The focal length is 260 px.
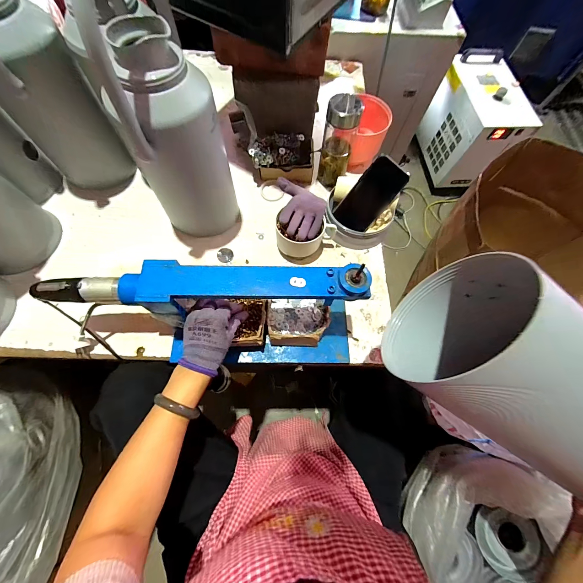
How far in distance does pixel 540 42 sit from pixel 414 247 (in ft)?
5.909

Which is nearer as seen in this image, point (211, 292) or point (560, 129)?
point (211, 292)

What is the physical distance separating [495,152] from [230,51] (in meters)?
1.414

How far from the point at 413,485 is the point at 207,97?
857 millimetres

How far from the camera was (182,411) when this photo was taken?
38.3 cm

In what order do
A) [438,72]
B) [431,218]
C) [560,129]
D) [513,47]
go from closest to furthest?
[438,72]
[431,218]
[513,47]
[560,129]

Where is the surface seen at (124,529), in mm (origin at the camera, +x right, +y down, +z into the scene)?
(-191, 273, 302)

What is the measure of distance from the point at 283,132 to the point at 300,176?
0.114 metres

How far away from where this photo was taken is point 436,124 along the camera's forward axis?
149.5cm

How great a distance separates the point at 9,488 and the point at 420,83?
1624mm

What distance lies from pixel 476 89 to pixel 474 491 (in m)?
1.640

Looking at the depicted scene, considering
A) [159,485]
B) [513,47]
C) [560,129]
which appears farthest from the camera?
[560,129]

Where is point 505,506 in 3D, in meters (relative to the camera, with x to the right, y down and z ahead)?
(0.401, 0.402, 0.493)

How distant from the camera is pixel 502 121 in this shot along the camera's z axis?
4.124 feet

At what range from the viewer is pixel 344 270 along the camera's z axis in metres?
0.402

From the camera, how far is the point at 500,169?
1117 millimetres

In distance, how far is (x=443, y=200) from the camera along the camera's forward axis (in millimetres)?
1581

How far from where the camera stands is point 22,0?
0.410 metres

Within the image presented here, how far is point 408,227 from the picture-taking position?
4.865ft

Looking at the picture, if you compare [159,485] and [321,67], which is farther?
[321,67]

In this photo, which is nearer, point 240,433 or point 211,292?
point 211,292

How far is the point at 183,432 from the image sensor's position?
382mm

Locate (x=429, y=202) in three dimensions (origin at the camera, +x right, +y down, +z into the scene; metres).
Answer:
(0.834, -0.540, 1.597)
